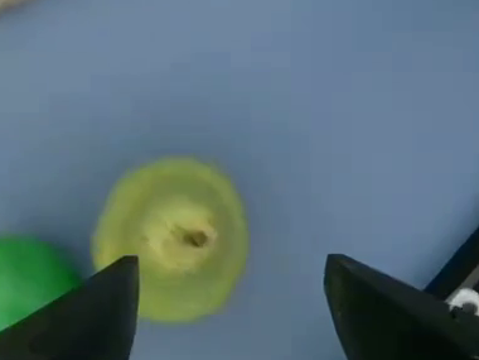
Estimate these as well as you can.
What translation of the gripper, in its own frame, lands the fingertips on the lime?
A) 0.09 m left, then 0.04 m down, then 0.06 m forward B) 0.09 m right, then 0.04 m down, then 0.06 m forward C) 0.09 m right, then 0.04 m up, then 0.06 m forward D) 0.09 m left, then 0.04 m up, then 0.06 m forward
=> A
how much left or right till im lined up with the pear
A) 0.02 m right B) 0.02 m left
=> B
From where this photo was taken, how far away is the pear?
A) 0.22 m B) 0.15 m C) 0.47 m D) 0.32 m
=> A
